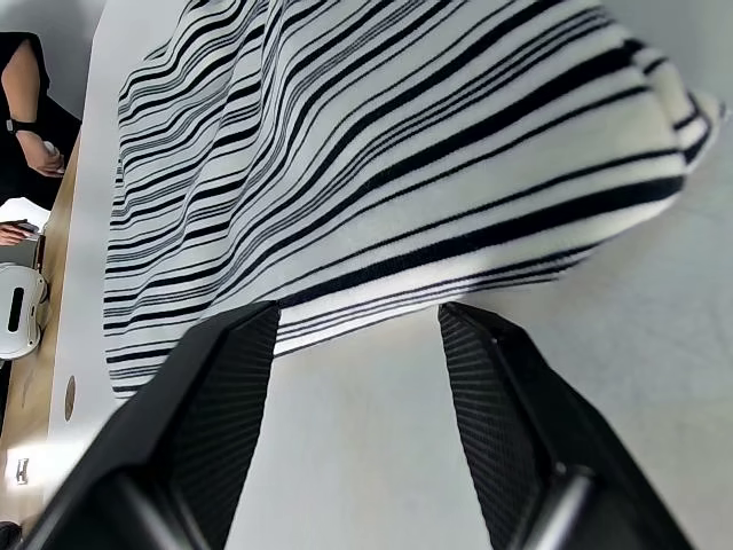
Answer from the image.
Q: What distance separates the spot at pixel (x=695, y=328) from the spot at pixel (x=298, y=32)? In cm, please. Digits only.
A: 17.5
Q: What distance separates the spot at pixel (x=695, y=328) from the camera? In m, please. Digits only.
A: 0.076
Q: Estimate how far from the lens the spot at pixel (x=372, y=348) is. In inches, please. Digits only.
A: 4.6
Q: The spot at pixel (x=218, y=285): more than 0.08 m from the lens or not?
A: yes
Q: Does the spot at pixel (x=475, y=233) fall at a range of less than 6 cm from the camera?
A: no
